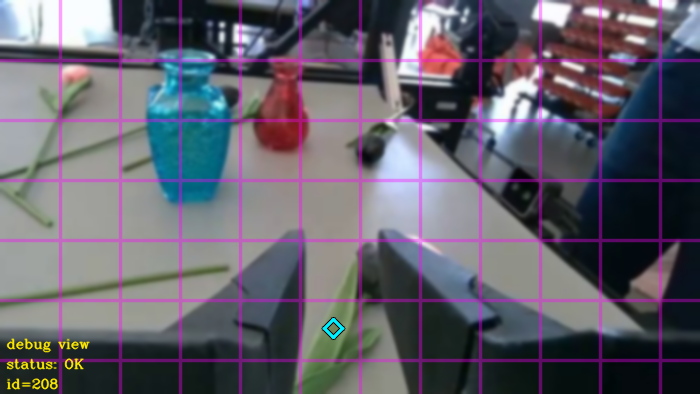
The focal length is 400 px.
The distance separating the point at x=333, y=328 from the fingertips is one hundred fifty-three millimetres.
